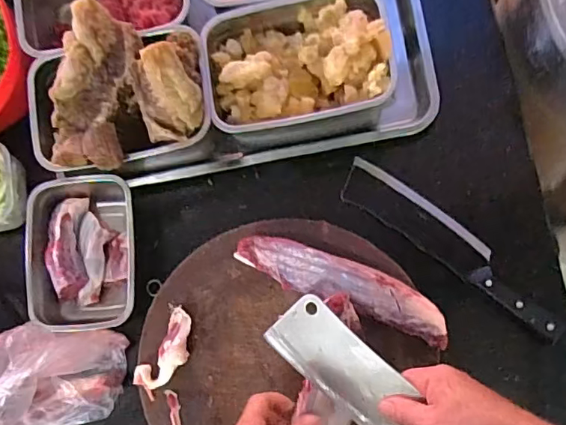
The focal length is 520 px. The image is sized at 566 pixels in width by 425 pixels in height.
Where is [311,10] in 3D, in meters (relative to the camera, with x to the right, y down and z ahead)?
(0.032, -0.223, 0.656)

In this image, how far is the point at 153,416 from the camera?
0.561m

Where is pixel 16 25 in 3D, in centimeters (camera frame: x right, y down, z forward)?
(-32.2, -21.7, 68.4)

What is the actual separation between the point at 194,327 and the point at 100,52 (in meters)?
0.312

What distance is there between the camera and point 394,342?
55.0 centimetres

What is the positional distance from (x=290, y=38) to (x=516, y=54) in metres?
0.274

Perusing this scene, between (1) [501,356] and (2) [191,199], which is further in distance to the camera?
(2) [191,199]

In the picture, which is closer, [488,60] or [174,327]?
[174,327]

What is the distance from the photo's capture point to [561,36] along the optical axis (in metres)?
0.594

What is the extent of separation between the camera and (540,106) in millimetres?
673

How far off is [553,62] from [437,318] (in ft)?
1.051

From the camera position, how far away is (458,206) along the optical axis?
63.1 centimetres

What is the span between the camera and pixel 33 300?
0.608 m

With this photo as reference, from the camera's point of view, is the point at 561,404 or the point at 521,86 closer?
the point at 561,404

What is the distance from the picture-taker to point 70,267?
0.622 m

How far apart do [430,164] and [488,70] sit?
5.01 inches

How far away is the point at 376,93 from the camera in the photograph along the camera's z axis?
0.603 meters

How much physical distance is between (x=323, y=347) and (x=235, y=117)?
287 millimetres

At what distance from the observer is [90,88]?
603 mm

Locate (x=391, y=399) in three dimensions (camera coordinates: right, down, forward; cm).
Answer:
(10.3, 17.9, 47.5)

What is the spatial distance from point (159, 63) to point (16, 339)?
1.024ft
